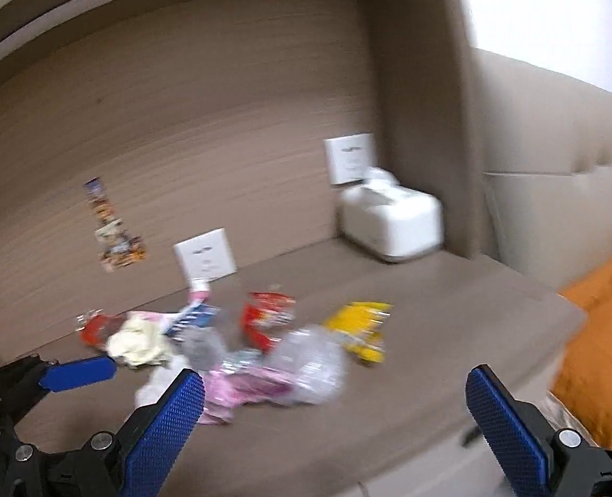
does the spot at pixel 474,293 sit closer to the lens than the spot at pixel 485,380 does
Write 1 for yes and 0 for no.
0

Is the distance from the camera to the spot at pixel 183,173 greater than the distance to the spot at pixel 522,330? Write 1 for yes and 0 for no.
1

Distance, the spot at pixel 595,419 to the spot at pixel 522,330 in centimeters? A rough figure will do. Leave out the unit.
42

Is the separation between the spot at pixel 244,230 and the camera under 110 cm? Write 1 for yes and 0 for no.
1

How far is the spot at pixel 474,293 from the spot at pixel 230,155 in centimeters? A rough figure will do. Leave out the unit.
42

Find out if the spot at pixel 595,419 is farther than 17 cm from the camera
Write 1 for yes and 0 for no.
1

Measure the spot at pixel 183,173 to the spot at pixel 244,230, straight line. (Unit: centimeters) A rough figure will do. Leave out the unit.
15

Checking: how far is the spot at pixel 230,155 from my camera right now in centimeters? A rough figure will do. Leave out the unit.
51

